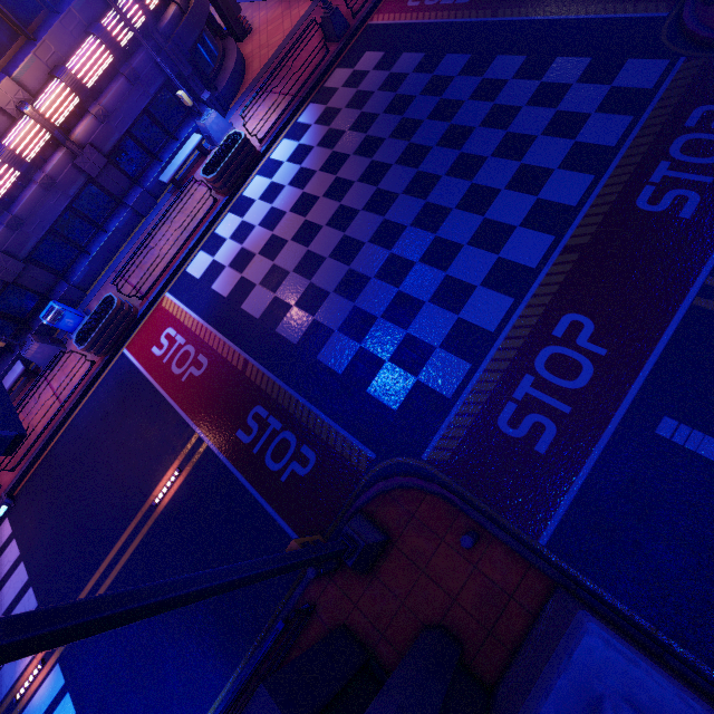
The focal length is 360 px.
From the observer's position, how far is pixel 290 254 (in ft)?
38.1

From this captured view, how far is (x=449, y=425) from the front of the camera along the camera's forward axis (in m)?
7.84

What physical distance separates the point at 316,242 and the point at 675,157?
358 inches

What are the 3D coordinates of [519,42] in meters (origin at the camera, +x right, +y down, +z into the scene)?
(4.98, -9.64, 10.95)

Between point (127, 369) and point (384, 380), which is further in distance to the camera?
point (127, 369)

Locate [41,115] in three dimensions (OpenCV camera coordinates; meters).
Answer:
(-10.07, -7.72, 11.41)

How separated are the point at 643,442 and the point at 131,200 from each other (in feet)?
61.8

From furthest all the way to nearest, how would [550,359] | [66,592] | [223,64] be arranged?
[223,64]
[66,592]
[550,359]

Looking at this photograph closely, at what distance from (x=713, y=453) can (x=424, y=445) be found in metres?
4.90

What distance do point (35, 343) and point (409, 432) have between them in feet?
48.5

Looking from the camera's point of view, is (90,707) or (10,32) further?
(10,32)

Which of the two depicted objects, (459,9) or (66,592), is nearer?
(66,592)

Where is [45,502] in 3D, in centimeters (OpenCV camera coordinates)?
(-1052, 491, 1204)

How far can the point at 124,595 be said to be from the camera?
2896 millimetres

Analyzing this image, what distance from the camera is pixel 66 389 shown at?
13477 mm

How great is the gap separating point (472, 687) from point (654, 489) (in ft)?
14.7

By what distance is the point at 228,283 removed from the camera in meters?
12.3

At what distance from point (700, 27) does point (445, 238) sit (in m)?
7.64

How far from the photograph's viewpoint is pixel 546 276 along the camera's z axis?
26.7 ft

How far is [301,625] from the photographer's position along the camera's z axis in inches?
288

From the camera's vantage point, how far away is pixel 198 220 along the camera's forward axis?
551 inches

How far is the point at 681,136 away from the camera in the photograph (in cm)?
806

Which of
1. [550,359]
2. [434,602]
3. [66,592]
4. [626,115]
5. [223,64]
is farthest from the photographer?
[223,64]
